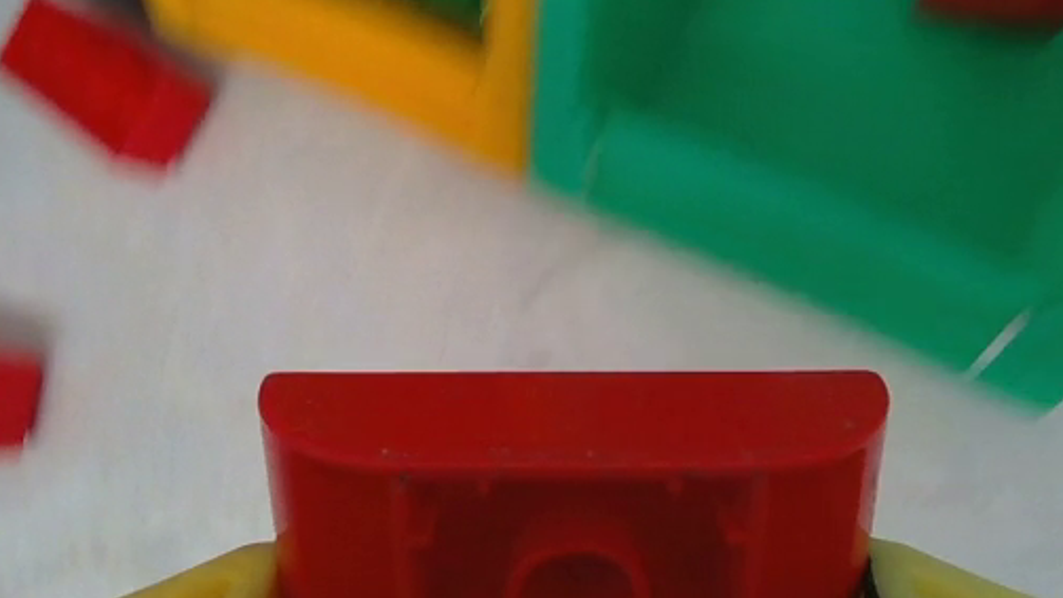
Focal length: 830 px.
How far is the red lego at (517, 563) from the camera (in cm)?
7.8
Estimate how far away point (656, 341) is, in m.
0.218
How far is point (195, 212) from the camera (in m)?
0.263
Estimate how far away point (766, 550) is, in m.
0.075
